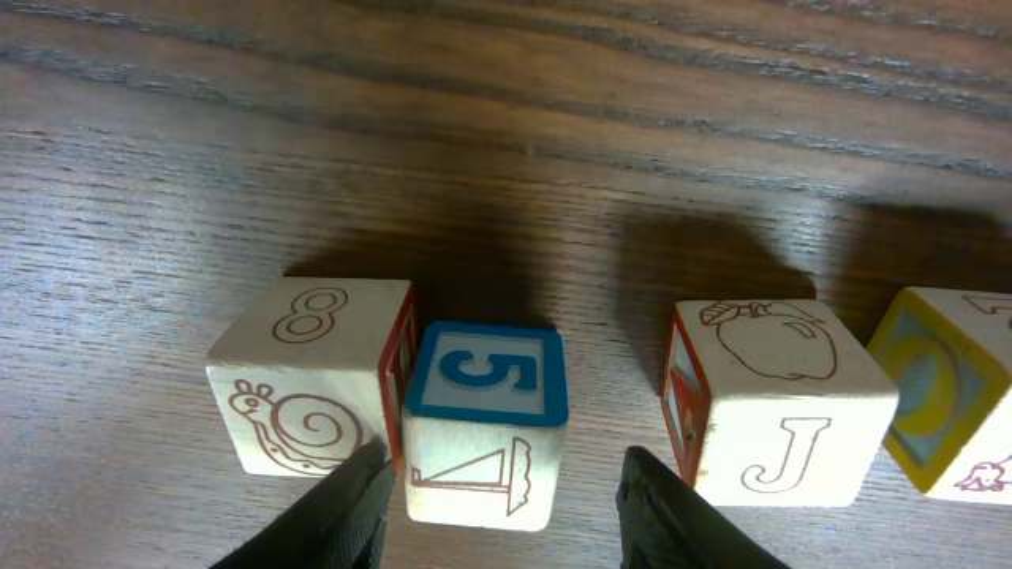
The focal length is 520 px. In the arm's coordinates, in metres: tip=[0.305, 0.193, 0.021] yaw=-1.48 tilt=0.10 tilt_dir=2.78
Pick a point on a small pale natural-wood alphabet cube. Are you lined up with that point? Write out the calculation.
Small pale natural-wood alphabet cube: pixel (310, 361)
Going straight down, the gripper lands at: (500, 469)
Error right in the image ≈ -0.032 m
Error up in the image ≈ 0.024 m
Image right, in the arm's axes = (cos(yaw), sin(yaw)) = (cos(-1.48), sin(-1.48)) = (0.091, -0.996)
Image up, in the arm's axes = (-sin(yaw), cos(yaw)) = (0.996, 0.091)
Move = error right × image right + error up × image up = -0.032 × (0.091, -0.996) + 0.024 × (0.996, 0.091) = (0.021, 0.034) m
Goal = tip + move = (0.305, 0.193) + (0.021, 0.034) = (0.326, 0.227) m
Length of the move = √(0.021² + 0.034²) = 0.040 m
Lined up (within 0.02 m)? 0.040 ≥ 0.02, so no
